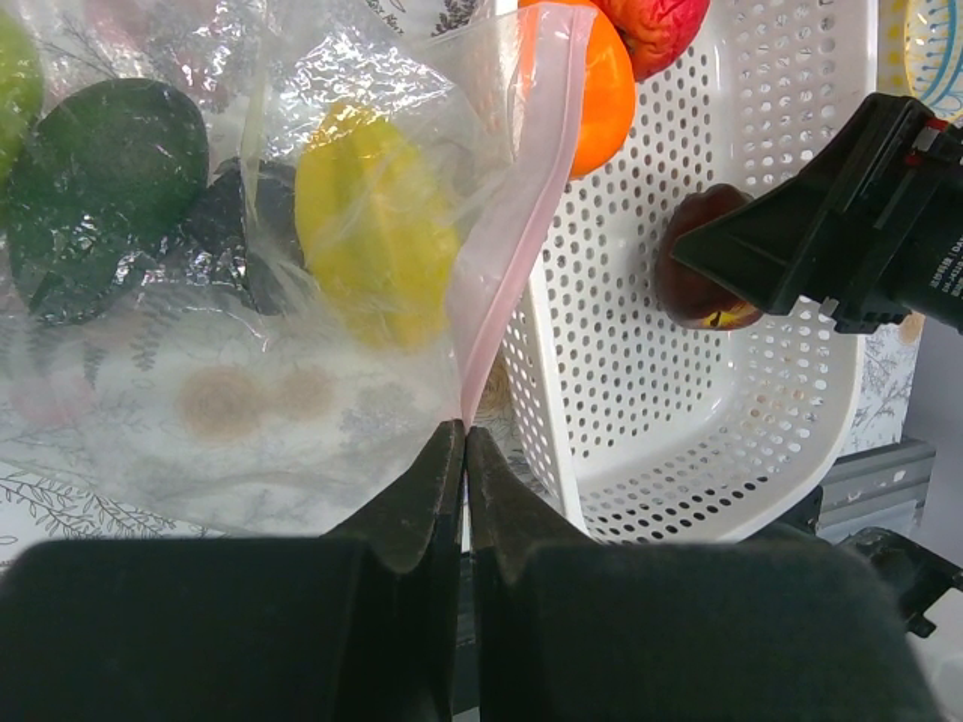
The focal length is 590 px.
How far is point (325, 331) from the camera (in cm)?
30.6
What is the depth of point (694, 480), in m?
0.41
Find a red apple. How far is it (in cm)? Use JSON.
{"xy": [694, 300], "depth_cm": 34.6}
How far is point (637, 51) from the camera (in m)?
0.29
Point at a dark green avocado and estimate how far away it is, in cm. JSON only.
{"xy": [109, 173], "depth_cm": 22.3}
